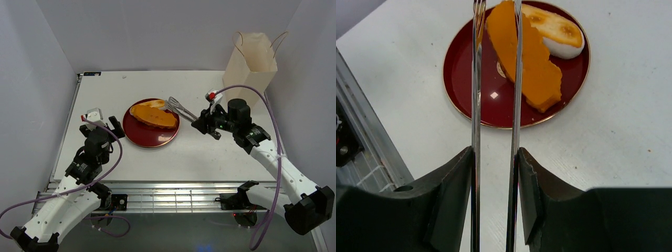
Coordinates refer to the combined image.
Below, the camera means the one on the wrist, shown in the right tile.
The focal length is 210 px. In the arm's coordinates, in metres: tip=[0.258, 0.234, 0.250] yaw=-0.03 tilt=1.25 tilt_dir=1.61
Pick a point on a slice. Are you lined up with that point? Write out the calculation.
Slice: pixel (535, 69)
Where the gripper would land if lowered straight down: (526, 183)
Offset right in the picture ≈ 0.027 m
Offset up in the picture ≈ 0.188 m
Picture right, in the arm's axes = (cos(yaw), sin(yaw)) = (cos(-0.03), sin(-0.03)) = (1.000, -0.030)
Picture up, in the arm's axes = (-sin(yaw), cos(yaw)) = (0.030, 1.000)
Move = offset right × picture right + offset up × picture up = 0.027 × (1.000, -0.030) + 0.188 × (0.030, 1.000) = (0.033, 0.187) m
Goal = tip + move = (0.258, 0.234) + (0.033, 0.187) = (0.291, 0.421) m
Distance to move = √(0.033² + 0.187²) = 0.190 m
Lined up (within 0.02 m)? 0.190 ≥ 0.02, so no
